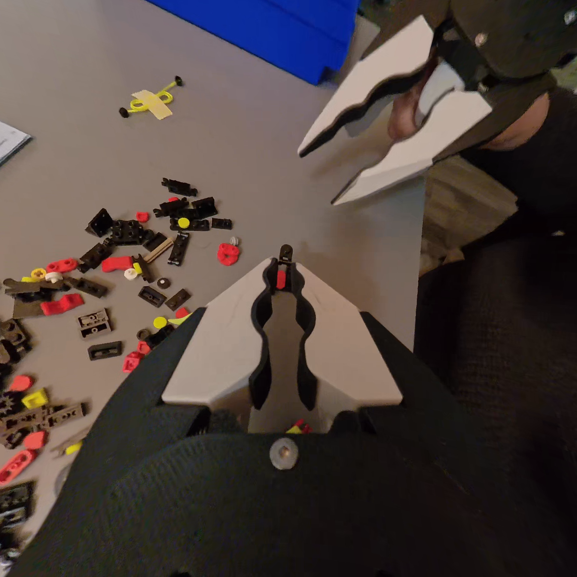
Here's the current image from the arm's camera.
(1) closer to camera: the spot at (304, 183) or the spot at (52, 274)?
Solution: Closer: the spot at (52, 274)
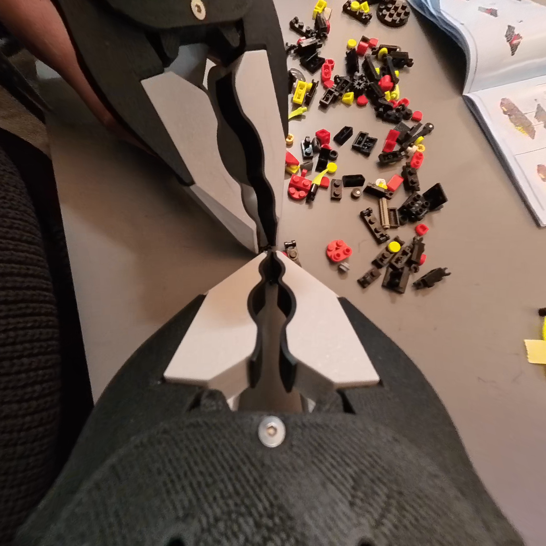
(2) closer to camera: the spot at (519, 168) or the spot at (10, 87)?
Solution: Closer: the spot at (519, 168)
